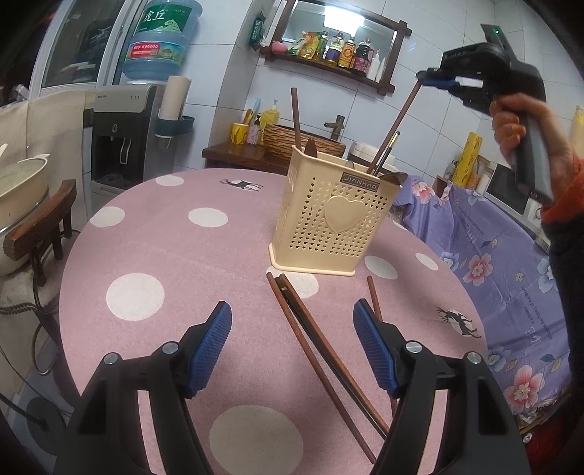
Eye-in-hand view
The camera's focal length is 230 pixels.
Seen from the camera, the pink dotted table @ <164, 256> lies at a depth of 25.6 cm.
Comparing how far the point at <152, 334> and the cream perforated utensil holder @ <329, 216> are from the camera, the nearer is the point at <152, 334>.
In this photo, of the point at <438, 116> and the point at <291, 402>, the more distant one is the point at <438, 116>.
